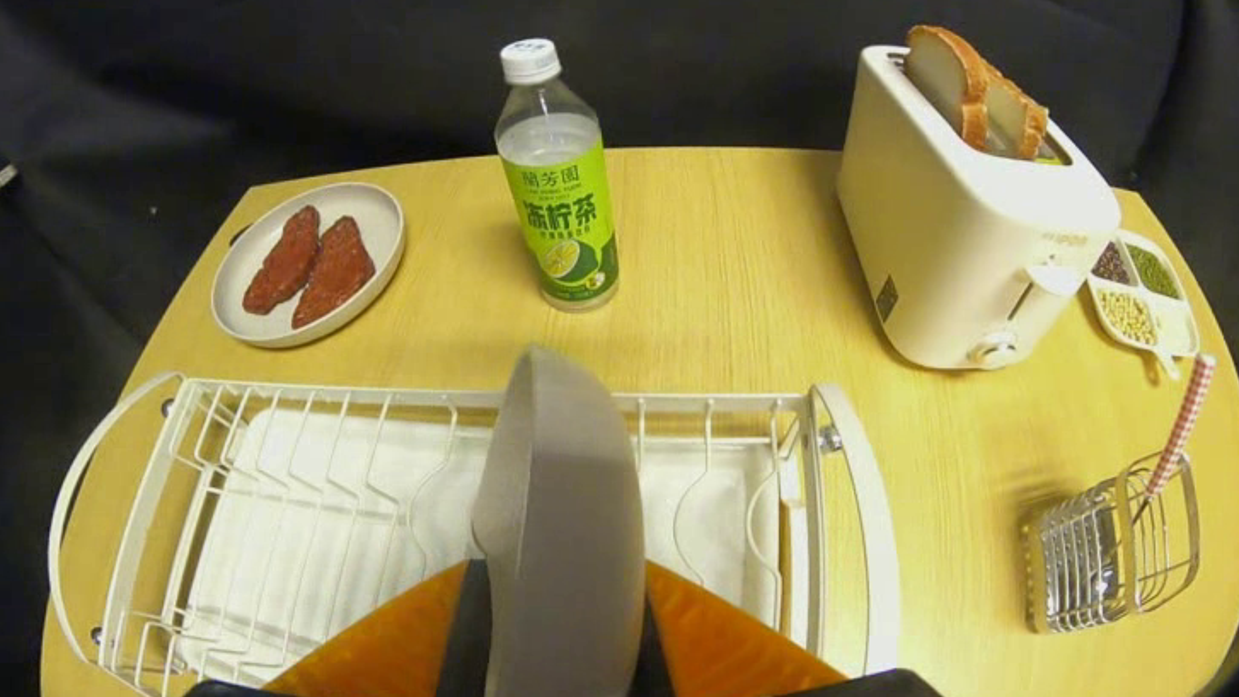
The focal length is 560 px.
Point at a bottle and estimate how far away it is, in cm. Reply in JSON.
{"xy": [556, 178], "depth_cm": 29.8}
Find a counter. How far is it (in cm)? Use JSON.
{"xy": [747, 254], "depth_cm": 40.5}
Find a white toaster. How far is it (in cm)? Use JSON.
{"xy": [968, 220], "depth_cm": 22.2}
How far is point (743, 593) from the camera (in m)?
0.253
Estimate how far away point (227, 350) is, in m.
0.436
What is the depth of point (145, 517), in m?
0.268
